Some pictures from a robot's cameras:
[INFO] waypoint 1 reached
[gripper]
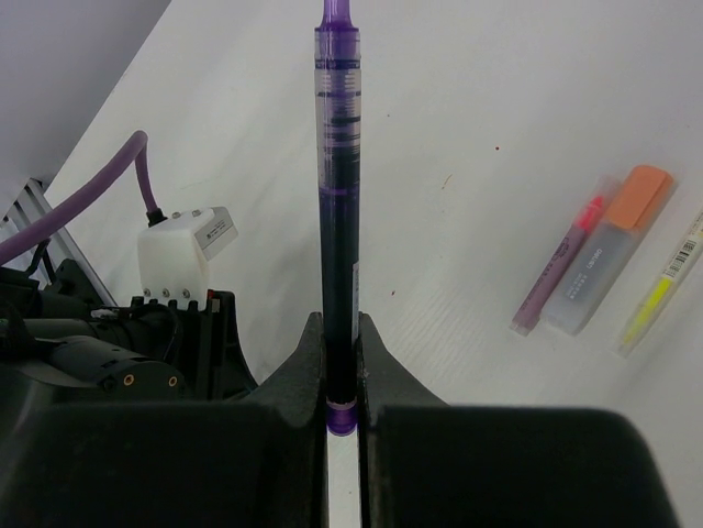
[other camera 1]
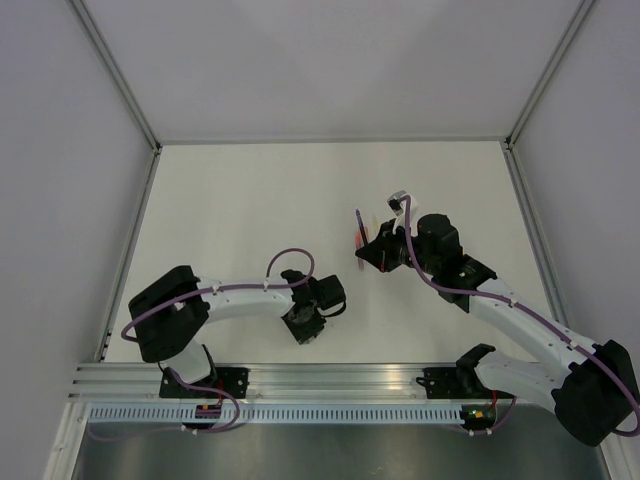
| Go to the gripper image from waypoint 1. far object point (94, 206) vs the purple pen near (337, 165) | point (94, 206) |
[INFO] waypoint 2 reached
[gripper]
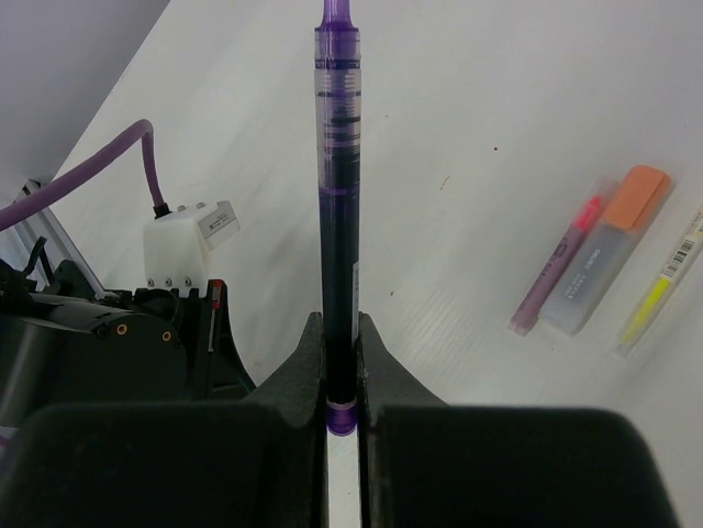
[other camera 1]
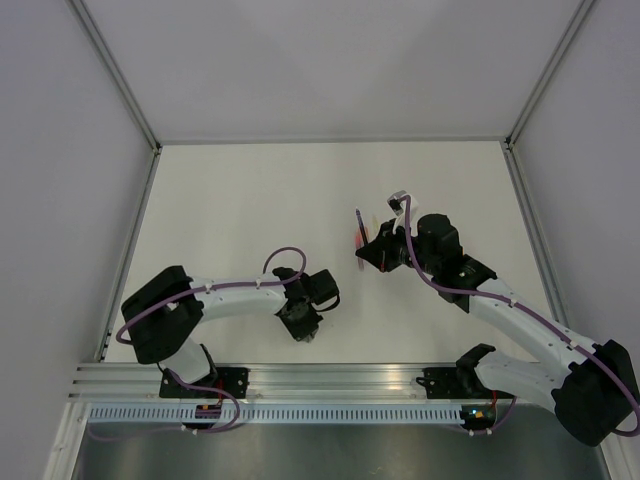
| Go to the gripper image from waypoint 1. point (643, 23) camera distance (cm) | 30.4 |
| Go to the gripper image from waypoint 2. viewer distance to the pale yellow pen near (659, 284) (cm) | 25.7 |
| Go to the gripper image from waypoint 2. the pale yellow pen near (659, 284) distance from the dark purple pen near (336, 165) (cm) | 25.4 |
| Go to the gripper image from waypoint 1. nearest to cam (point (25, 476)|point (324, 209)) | point (25, 476) |
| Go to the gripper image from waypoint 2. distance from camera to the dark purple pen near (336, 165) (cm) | 9.1 |
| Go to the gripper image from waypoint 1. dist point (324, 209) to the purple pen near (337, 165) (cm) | 1.1 |
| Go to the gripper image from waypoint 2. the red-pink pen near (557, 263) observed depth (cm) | 28.2 |
